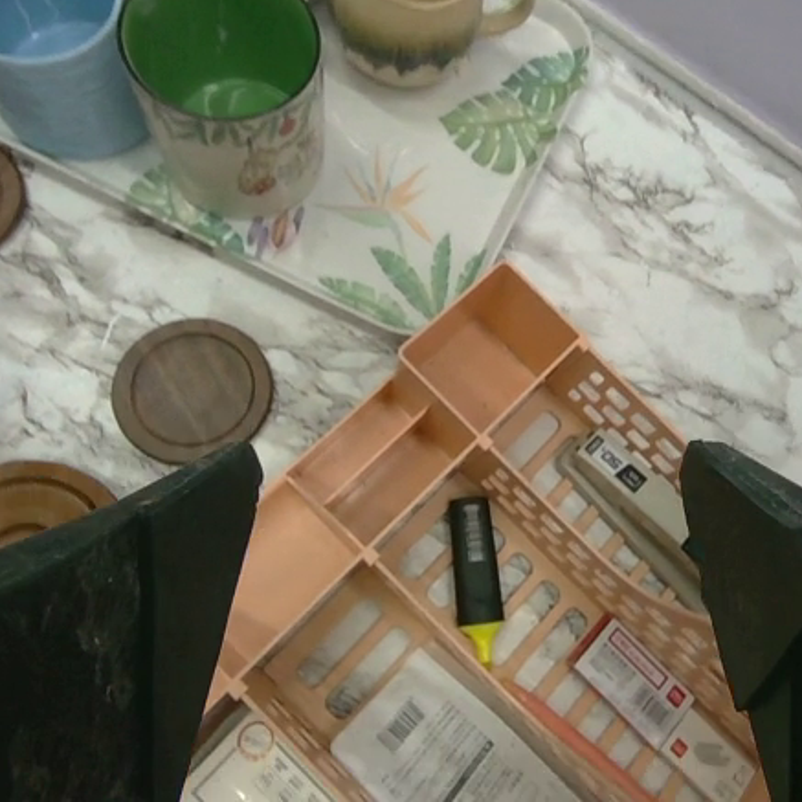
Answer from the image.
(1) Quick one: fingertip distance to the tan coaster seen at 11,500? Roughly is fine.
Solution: 356 millimeters
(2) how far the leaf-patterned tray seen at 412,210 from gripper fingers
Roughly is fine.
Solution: 370 millimeters
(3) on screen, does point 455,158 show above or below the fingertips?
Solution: above
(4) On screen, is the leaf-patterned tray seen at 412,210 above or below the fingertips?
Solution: above
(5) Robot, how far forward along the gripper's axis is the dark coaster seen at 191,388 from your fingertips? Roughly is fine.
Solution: 183 millimeters
